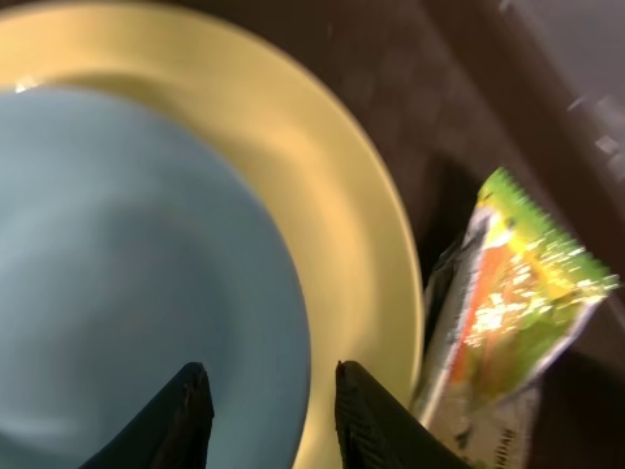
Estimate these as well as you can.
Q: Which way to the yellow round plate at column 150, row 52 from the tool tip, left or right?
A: Left.
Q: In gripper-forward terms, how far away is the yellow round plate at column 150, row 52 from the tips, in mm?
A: 77 mm.
